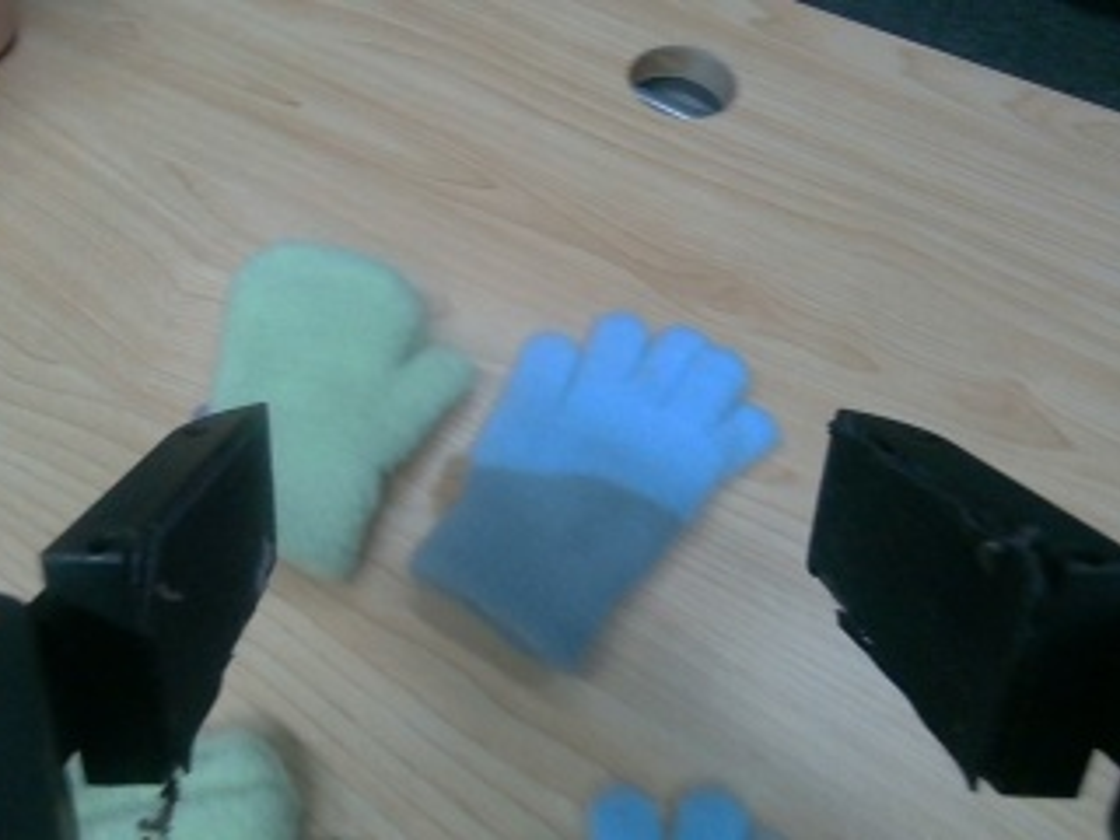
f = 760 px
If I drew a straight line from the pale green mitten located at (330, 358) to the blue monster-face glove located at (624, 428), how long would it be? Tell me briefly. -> They're about 0.099 metres apart.
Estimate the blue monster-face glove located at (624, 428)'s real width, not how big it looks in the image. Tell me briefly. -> I'd estimate 0.071 metres.
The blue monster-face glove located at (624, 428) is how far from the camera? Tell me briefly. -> It's about 0.251 metres away.
